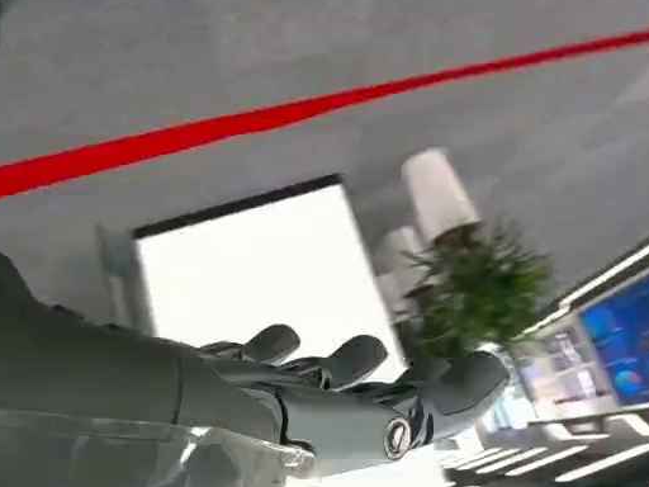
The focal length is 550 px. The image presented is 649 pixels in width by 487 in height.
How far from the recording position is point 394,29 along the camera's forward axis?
1968 millimetres

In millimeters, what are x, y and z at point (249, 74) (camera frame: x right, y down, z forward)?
(-261, -590, 1914)

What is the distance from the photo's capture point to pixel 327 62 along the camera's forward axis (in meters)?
2.010

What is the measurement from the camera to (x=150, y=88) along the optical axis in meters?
1.798

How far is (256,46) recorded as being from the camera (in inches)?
71.13

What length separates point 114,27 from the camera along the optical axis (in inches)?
60.09

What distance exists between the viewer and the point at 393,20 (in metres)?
1.921

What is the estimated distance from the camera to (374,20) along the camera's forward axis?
1887mm

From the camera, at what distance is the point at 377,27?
1.927 metres

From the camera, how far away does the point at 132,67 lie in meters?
1.684
